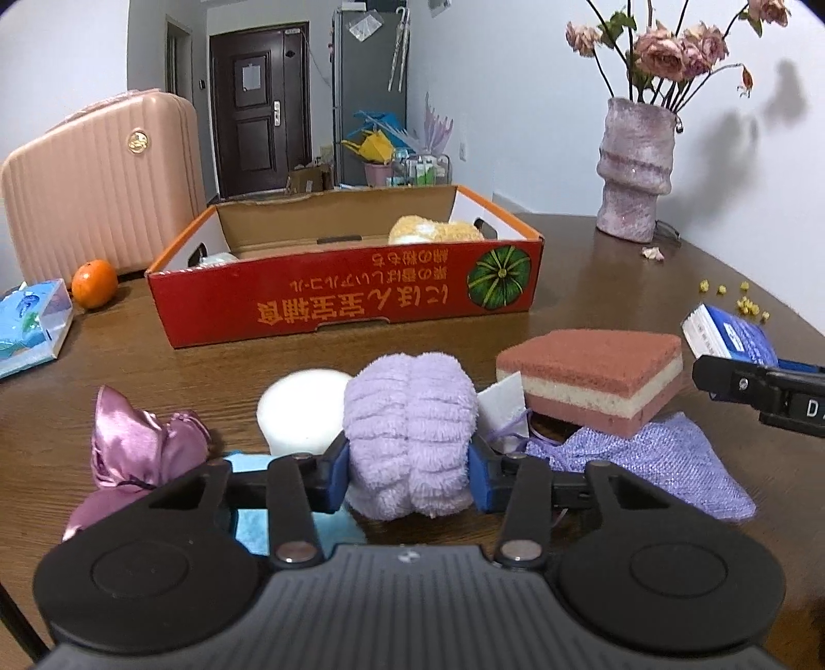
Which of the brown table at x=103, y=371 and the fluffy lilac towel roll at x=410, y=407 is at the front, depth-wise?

Pretty sure it's the fluffy lilac towel roll.

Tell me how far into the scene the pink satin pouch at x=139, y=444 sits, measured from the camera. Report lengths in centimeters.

Roughly 14.2 cm.

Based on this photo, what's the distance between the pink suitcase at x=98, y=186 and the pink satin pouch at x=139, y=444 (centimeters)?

Close to 39.7 cm.

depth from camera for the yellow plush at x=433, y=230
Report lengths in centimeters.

Depth: 35.9 cm.

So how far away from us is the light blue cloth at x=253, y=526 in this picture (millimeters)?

Close to 129 mm.

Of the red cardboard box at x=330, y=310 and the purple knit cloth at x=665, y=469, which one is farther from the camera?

The red cardboard box is the farther one.

